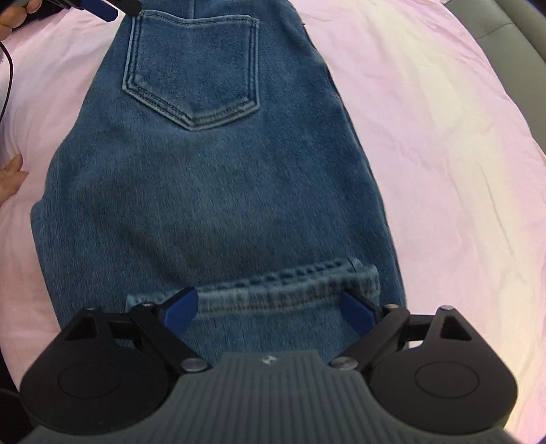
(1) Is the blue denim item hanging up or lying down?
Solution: It is lying down on a pale pink and white surface.
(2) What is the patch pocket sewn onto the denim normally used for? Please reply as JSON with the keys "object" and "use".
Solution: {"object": "patch pocket", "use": "holding small personal items"}
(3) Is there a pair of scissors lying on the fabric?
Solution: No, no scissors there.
(4) what depth is the jeans @ (212, 191) at
Solution: Around 144mm.
